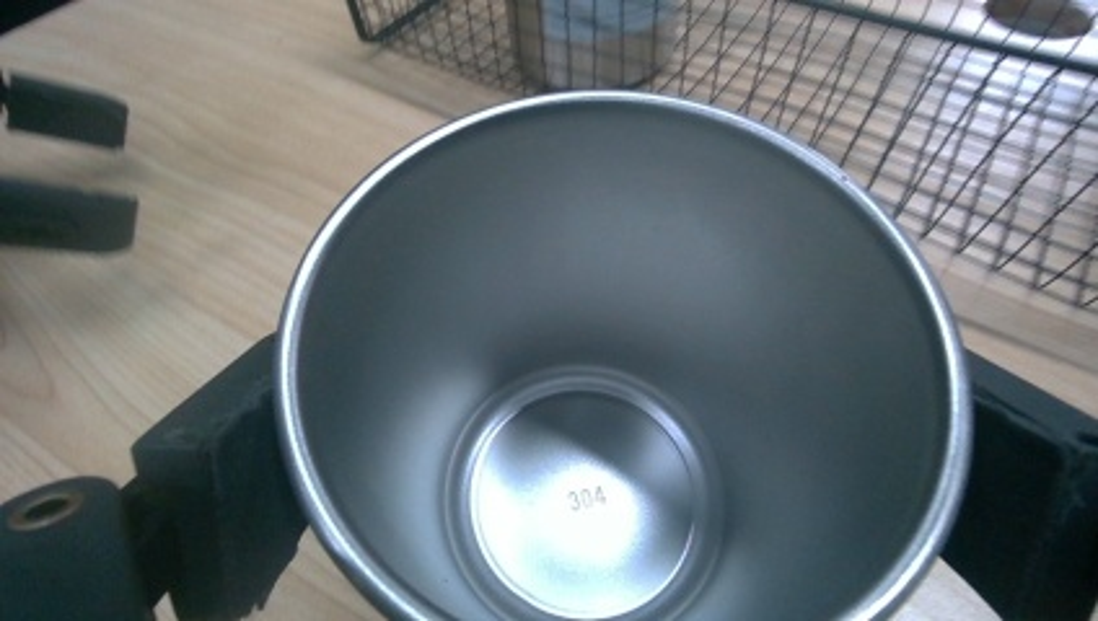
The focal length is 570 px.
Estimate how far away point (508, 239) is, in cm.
9.4
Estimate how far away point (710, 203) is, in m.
0.088
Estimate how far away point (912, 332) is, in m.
0.070
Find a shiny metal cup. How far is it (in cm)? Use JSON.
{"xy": [622, 397], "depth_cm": 11.7}
